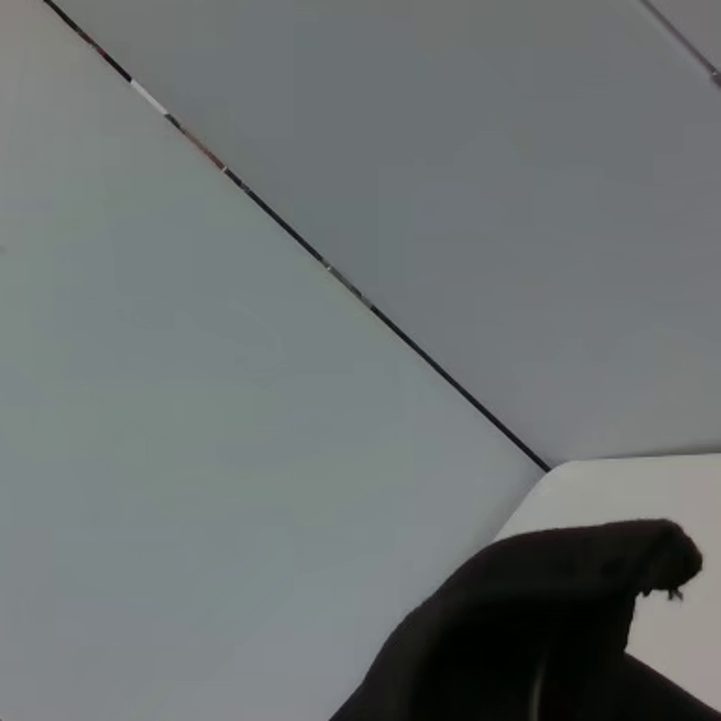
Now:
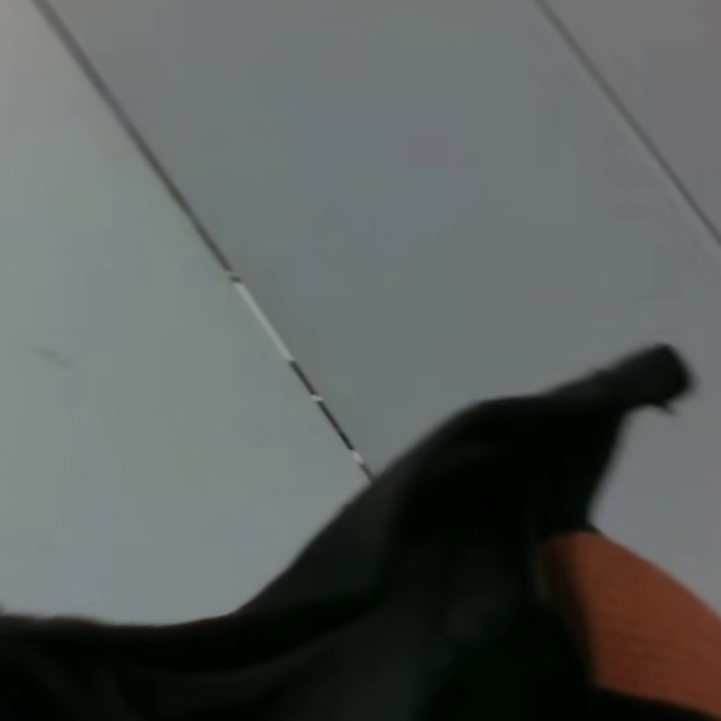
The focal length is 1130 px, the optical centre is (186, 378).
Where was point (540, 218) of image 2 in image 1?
[458, 13]
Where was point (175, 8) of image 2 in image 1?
out of view
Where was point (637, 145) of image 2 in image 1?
out of view
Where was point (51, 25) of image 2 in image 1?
out of view
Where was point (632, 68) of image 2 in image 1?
out of view
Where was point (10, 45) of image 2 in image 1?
out of view
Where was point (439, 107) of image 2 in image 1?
out of view
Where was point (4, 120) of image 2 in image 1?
out of view
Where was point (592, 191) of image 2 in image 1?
out of view
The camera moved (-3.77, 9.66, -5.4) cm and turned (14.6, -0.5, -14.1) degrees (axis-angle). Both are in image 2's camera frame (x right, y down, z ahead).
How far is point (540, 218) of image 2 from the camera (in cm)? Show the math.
Same point in image 1: (458, 13)
Lens distortion: small
Without the rotation = (458, 13) rotated by (-14.6, 0.5, 14.1) degrees = (501, 384)
Parallax in y = 384 − 218 = 166 px
Pixels from centre = 384 − 378 = 6 px
Depth = (focal length × move down − pixels from centre × move ahead) / parallax = (1130 × 9.66 − 6 × (-5.4)) / 166 = (10915.8 − (-32.4)) / 166 = 10948.2 / 166 = 66.0 cm
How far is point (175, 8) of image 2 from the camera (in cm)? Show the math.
Same point in image 1: out of view, so can't triangulate
Estimated depth ≈ 83.7 cm
